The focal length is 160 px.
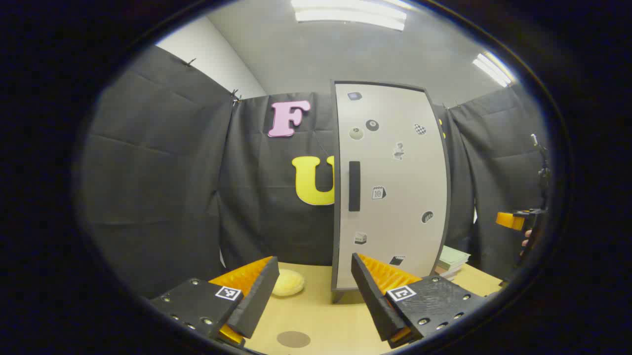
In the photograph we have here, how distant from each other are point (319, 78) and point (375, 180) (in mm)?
2447

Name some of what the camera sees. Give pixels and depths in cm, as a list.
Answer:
- cabinet door [390,188]: 43.6 cm

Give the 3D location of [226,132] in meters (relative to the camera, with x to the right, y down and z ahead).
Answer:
(-0.681, -0.413, 1.030)

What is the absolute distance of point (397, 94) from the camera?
0.458m

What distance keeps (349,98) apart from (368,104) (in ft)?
0.216

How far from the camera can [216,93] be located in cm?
86.9

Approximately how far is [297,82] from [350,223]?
2653mm

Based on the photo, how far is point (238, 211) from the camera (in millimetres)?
913

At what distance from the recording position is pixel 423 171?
0.433m

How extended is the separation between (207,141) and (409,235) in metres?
1.218

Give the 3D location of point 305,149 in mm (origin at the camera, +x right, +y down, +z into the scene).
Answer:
(-58, -224, 988)

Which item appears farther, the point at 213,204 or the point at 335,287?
the point at 213,204

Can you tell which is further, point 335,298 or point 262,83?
point 262,83

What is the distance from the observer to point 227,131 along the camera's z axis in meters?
1.028

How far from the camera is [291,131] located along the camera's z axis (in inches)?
40.52

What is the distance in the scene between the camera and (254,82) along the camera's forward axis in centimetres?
190.8

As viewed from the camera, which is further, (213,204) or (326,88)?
(326,88)

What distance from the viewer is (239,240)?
89.4 centimetres
